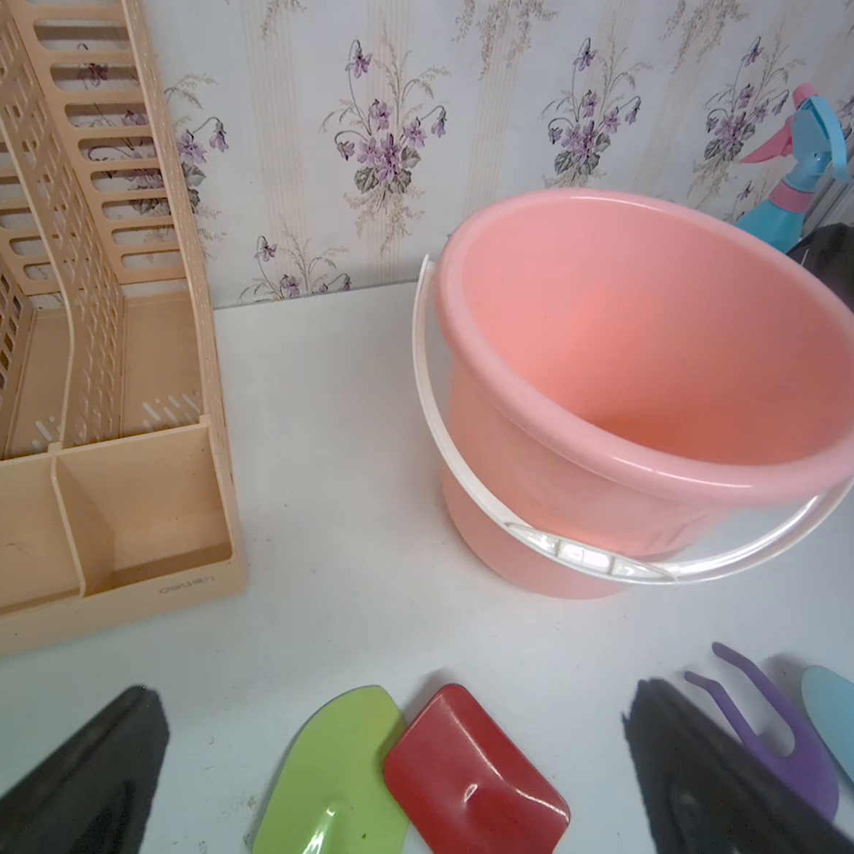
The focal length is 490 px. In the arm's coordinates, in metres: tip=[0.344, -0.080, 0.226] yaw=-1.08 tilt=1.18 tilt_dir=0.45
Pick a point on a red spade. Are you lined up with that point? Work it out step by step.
Red spade: pixel (471, 784)
Where the gripper would land, going straight down: (370, 813)
Error right in the picture ≈ 0.054 m
Error up in the picture ≈ 0.012 m
Picture right, in the arm's axes = (cos(yaw), sin(yaw)) = (cos(-1.08), sin(-1.08)) = (0.471, -0.882)
Picture up, in the arm's axes = (-sin(yaw), cos(yaw)) = (0.882, 0.471)
Move = error right × picture right + error up × picture up = 0.054 × (0.471, -0.882) + 0.012 × (0.882, 0.471) = (0.036, -0.042) m
Target = tip + move = (0.344, -0.080) + (0.036, -0.042) = (0.380, -0.122) m
Distance to move = √(0.036² + (-0.042)²) = 0.055 m
Lined up (within 0.02 m)? 0.055 ≥ 0.02, so no
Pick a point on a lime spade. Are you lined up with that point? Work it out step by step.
Lime spade: pixel (329, 784)
Where the gripper would land, going straight down: (370, 813)
Error right in the picture ≈ -0.022 m
Error up in the picture ≈ 0.013 m
Picture right, in the arm's axes = (cos(yaw), sin(yaw)) = (cos(-1.08), sin(-1.08)) = (0.471, -0.882)
Picture up, in the arm's axes = (-sin(yaw), cos(yaw)) = (0.882, 0.471)
Move = error right × picture right + error up × picture up = -0.022 × (0.471, -0.882) + 0.013 × (0.882, 0.471) = (0.001, 0.026) m
Target = tip + move = (0.344, -0.080) + (0.001, 0.026) = (0.345, -0.054) m
Distance to move = √(0.001² + 0.026²) = 0.026 m
Lined up (within 0.02 m)? 0.026 ≥ 0.02, so no
